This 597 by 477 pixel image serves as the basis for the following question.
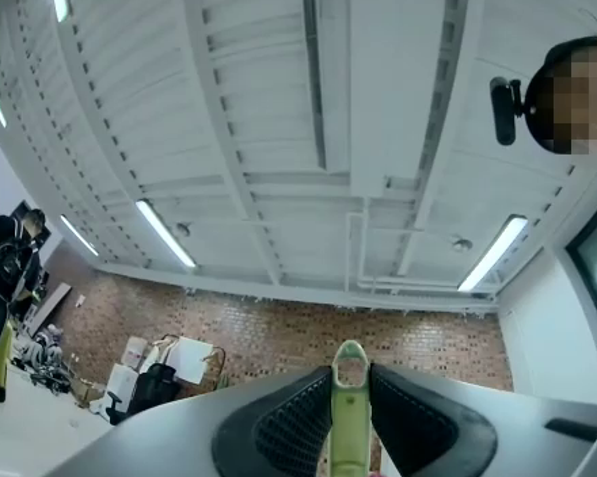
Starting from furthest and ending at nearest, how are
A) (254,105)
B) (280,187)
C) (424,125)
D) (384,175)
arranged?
(280,187) → (254,105) → (384,175) → (424,125)

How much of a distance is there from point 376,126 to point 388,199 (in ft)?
2.980

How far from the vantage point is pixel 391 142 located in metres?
1.231

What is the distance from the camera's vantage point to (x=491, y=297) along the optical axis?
2.152 meters

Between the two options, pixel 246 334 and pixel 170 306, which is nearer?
pixel 246 334

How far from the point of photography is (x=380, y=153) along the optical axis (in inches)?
51.49

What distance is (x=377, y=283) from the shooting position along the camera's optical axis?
248.6 centimetres

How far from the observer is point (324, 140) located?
138.5 centimetres

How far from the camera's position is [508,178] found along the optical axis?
1.281 metres

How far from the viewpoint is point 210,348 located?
2.244 metres

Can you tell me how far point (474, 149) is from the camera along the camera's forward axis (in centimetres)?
128.3

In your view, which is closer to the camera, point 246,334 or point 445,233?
point 445,233

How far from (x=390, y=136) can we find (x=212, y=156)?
1728mm

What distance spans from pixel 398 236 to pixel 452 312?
59.87 inches

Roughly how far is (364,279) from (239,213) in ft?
5.618

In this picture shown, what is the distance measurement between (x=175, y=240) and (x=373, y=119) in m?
2.664

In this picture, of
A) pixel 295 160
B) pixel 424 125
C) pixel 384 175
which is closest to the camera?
pixel 424 125

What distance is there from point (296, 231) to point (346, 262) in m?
0.754

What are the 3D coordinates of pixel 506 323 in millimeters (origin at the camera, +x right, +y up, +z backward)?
(2842, -1137, -1760)

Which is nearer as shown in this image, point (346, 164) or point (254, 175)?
point (346, 164)

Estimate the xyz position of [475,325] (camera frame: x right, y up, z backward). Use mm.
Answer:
(2472, -1221, -2042)

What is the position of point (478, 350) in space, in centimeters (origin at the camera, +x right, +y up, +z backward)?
(235.0, -148.5, -180.7)

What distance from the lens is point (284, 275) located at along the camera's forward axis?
11.133 ft
